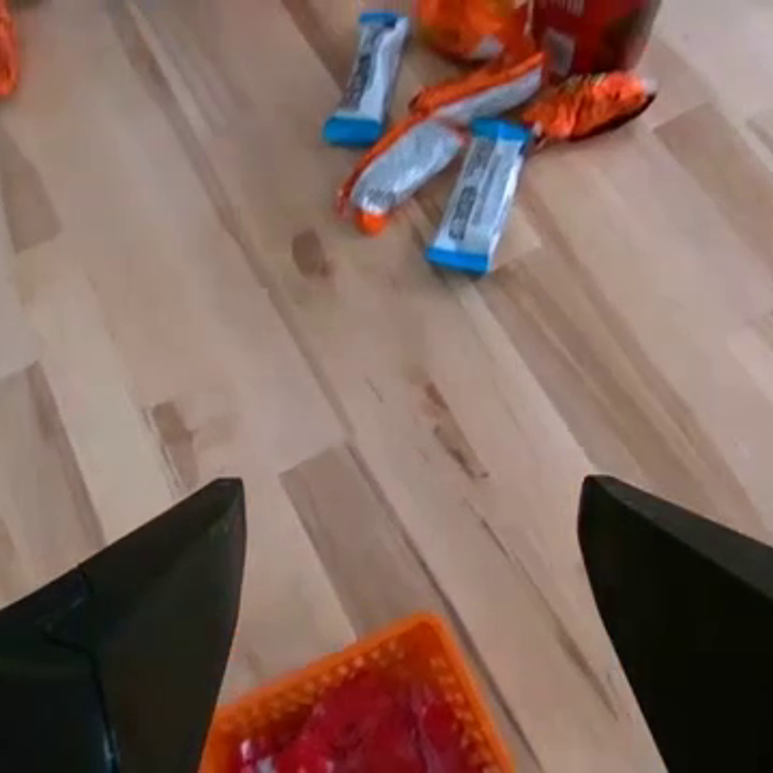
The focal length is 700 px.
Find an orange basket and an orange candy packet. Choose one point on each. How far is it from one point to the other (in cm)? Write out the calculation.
Orange basket: at (413, 651), depth ≈ 27.3 cm
Orange candy packet: at (593, 104), depth ≈ 36.6 cm
Offset in the image plane ≈ 27.3 cm
Depth offset = 36.6 - 27.3 = 9.3 cm
Straight-line distance = √(offset in the image plane² + depth offset²) = √(27.3² + 9.3²) = 28.8 cm
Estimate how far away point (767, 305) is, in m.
0.341
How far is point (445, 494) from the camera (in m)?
0.327
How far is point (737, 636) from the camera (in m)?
0.069
